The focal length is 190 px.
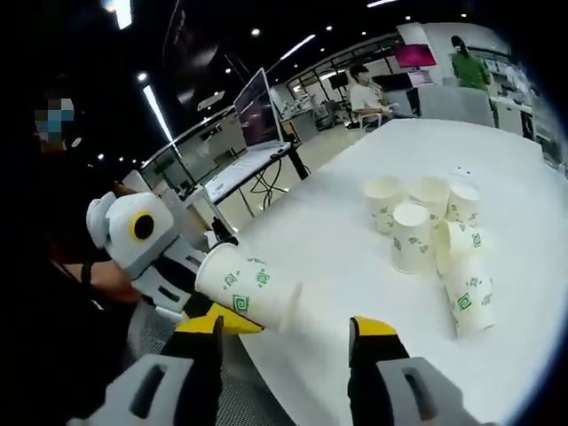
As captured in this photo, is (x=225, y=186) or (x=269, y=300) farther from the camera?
(x=225, y=186)

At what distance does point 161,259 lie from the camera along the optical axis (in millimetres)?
164

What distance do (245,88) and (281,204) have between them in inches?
17.22

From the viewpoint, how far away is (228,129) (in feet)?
15.551

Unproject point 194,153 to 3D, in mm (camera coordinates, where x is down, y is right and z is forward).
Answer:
(-2139, -2572, 4580)

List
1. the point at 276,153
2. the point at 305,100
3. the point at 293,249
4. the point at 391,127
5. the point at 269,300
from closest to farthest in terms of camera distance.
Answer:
the point at 269,300 < the point at 293,249 < the point at 276,153 < the point at 391,127 < the point at 305,100

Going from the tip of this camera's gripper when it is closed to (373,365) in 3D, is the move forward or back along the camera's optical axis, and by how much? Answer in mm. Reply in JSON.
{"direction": "back", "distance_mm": 72}

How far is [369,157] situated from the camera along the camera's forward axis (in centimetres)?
56.9

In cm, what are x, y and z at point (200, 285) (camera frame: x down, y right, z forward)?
(5.2, -7.6, 15.0)

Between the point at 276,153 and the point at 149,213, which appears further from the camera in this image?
the point at 276,153

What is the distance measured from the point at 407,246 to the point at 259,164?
16.01 inches

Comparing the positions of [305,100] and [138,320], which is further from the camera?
[305,100]

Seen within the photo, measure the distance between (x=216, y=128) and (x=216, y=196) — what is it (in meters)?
5.317

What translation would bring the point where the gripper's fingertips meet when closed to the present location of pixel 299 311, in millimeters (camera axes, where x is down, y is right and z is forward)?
(75, 12, 142)

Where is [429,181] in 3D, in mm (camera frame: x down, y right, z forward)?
(-75, 234, 226)

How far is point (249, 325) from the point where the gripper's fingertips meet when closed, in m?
0.052

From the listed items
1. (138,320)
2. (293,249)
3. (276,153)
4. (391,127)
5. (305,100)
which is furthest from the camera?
(305,100)

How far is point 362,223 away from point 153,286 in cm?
36.1

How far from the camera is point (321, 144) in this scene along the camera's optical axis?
365.6 centimetres

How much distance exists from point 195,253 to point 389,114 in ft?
6.681

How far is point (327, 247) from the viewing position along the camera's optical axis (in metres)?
0.350

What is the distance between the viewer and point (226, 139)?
4812 mm

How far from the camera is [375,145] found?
2.074ft

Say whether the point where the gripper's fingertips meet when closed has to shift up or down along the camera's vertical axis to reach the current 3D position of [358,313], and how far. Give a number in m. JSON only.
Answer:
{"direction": "down", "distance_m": 0.063}

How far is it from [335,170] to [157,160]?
18.063ft

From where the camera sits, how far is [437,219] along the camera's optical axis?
0.211 metres

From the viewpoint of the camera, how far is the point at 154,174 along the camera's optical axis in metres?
4.289
